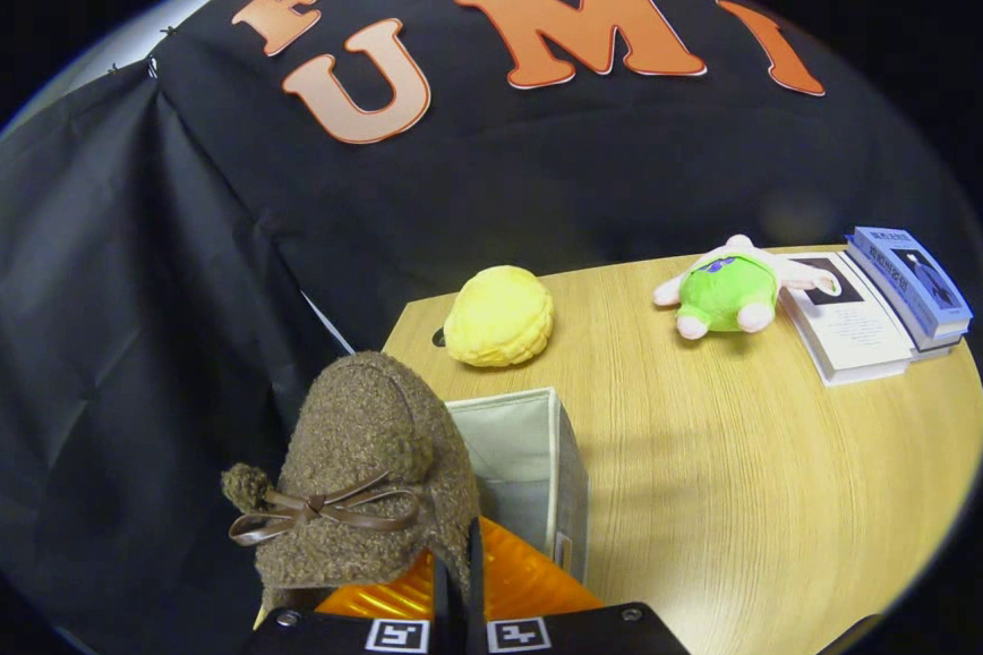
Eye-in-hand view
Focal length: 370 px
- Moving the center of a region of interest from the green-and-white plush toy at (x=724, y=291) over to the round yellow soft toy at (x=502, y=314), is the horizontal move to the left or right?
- Left.
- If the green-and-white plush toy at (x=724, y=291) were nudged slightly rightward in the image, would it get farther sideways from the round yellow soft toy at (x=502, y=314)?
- Yes.
